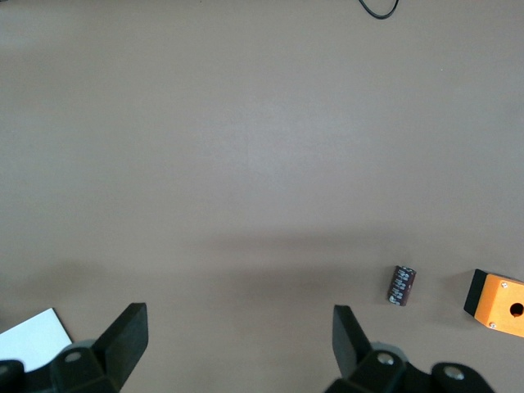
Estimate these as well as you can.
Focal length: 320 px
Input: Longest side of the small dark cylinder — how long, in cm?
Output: 6.6 cm
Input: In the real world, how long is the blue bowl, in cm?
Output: not in the image
